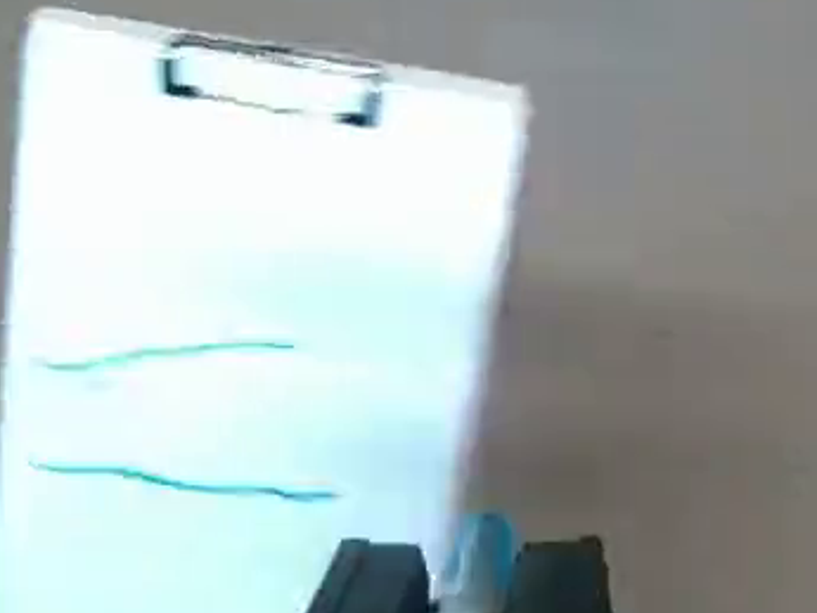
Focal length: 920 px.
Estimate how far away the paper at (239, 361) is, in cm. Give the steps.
Real size ≈ 22.2 cm
Edges: (6, 325), (481, 399)
Size in pixels = √((481 - 6)² + (399 - 325)²) = 481 px
Depth = focal length × real size / size in pixels = 920 × 22.2 / 481 = 42.5 cm
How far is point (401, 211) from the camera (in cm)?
41.1
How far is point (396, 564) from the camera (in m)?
0.135
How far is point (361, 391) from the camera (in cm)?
42.6
